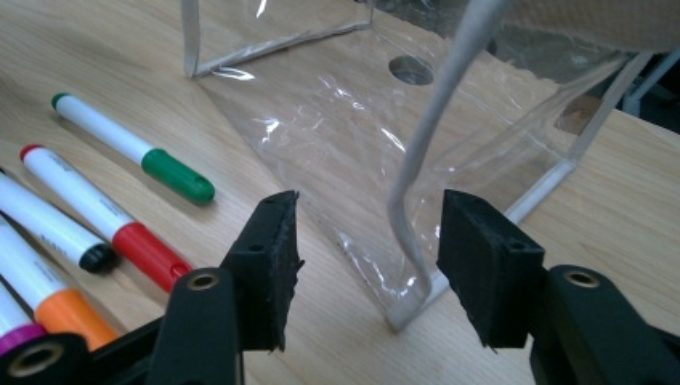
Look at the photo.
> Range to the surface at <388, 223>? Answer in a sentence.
The z-distance from the camera to the surface at <388, 223> is 21.3 centimeters.
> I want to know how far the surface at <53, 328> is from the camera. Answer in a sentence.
The distance between the lens and the surface at <53, 328> is 14.3 centimeters.
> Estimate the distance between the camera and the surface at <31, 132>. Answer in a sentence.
From the lens, the surface at <31, 132> is about 22.3 centimeters away.
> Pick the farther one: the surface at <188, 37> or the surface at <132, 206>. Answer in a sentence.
Ranking the surface at <188, 37> and the surface at <132, 206> by depth, the farther comes out as the surface at <188, 37>.
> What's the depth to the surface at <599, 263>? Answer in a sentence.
The z-distance from the camera to the surface at <599, 263> is 21.7 centimeters.
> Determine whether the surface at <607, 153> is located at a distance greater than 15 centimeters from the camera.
yes
